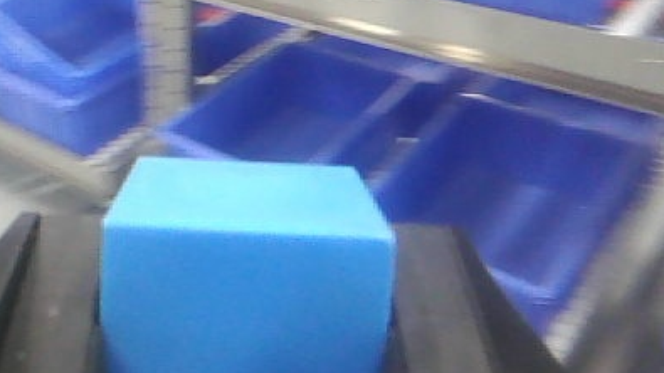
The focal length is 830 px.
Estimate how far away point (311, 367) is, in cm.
9.8
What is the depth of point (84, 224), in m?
0.108
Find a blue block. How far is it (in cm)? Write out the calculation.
Position in the image: (249, 271)
Endpoints: (102, 321), (385, 335)
Apparent span = sqrt((385 - 102)^2 + (335 - 321)^2) = 283 px
Physical span ≈ 3.3 cm
Depth = focal length * physical span / apparent span = 830 * 3.3 / 283 = 9.7 cm
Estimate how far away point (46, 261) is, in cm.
10.3
